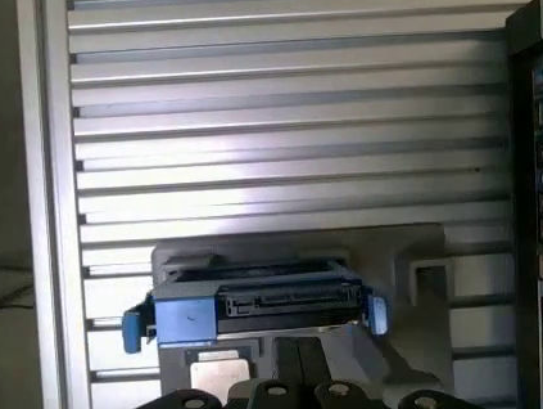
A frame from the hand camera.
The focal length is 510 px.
[request] How far from the camera would you say the point at column 388, row 205 is (meters)?
[reply] 0.378 m
[request] The point at column 153, row 232 is how far from the camera (meters)?
[reply] 0.374 m
[request] which is nearer, the point at column 172, row 407 or the point at column 521, row 261
[reply] the point at column 172, row 407
[request] Estimate the real-world distance between the point at column 172, row 407 and the point at column 521, row 261. (Unit: meters)
[reply] 0.337 m
[request] distance from camera to the point at column 135, row 106 (meters)?
[reply] 0.373 m
[request] How far back from the lens is the point at column 172, row 129 (meters)?
[reply] 0.373 m
[request] Distance of the point at column 407, row 133 from camera < 0.7 m? (Y/N)
[reply] Y
[request] Distance between the point at column 407, row 133 and the point at column 153, row 232 please
(Unit: meters)
[reply] 0.202 m
